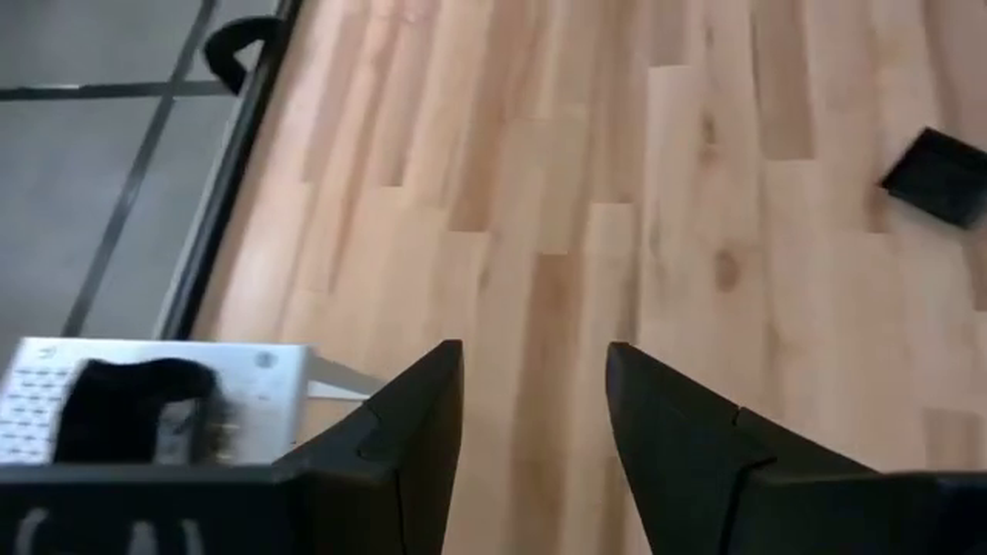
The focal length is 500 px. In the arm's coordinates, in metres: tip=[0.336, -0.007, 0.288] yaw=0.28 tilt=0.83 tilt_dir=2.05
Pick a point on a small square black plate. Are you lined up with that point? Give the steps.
Small square black plate: at (936, 178)
Spot straight below the gripper: (594, 478)
Gap right in the image: about 0.263 m
Gap up in the image: about 0.195 m
Image right, in the arm's axes = (cos(yaw), sin(yaw)) = (cos(0.28), sin(0.28)) = (0.961, 0.276)
Image up, in the arm's axes = (-sin(yaw), cos(yaw)) = (-0.276, 0.961)
Move = gap right * image right + gap up * image up = 0.263 * (0.961, 0.276) + 0.195 * (-0.276, 0.961) = (0.199, 0.260) m
New position = tip + move = (0.336, -0.007) + (0.199, 0.260) = (0.535, 0.253) m
Distance to move = sqrt(0.199^2 + 0.260^2) = 0.327 m
Lined up (within 0.02 m)? 0.327 >= 0.02, so no
